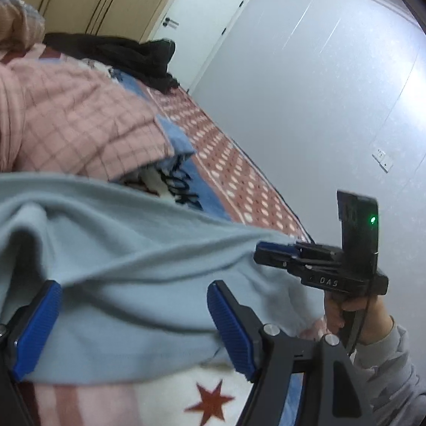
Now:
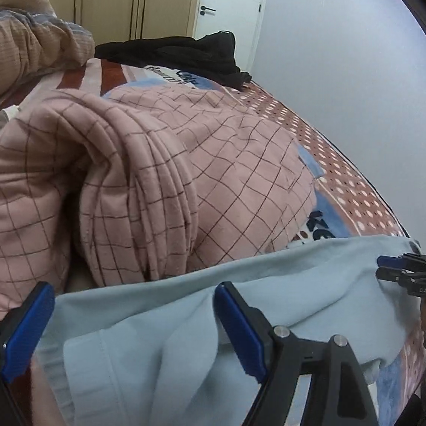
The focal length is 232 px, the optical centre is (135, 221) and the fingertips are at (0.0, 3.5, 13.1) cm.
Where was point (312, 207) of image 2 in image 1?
[150, 161]
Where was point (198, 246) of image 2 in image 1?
[17, 164]
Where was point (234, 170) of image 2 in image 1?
[65, 113]
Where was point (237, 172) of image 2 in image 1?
[67, 115]
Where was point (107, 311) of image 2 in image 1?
out of view
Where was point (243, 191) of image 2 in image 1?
[65, 127]
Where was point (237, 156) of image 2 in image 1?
[74, 105]
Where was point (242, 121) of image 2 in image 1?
[98, 87]
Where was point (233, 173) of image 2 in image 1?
[63, 114]
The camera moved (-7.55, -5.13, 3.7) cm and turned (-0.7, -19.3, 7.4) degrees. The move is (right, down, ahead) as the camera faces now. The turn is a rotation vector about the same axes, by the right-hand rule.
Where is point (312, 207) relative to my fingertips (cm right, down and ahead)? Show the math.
Match in image 1: (150, 161)
Lens distortion: too large to triangulate
Depth ≈ 15.1 cm
Right of the camera ≈ 14.7 cm
Down from the camera ≈ -1.2 cm
From the fingertips = (right, down, depth) − fingertips = (14.7, -1.2, 15.1) − (0.0, 3.5, 13.1) = (14.7, -4.7, 2.0) cm
Is that point where the fingertips would close? no
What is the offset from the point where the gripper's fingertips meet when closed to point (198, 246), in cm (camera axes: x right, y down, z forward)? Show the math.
Match in image 1: (17, 164)
Lens distortion: too large to triangulate
Depth ≈ 13.9 cm
Right of the camera ≈ 3.9 cm
Down from the camera ≈ 1.6 cm
From the fingertips = (right, down, depth) − fingertips = (3.9, 1.6, 13.9) − (0.0, 3.5, 13.1) = (3.9, -1.9, 0.8) cm
Is that point where the fingertips would close? maybe
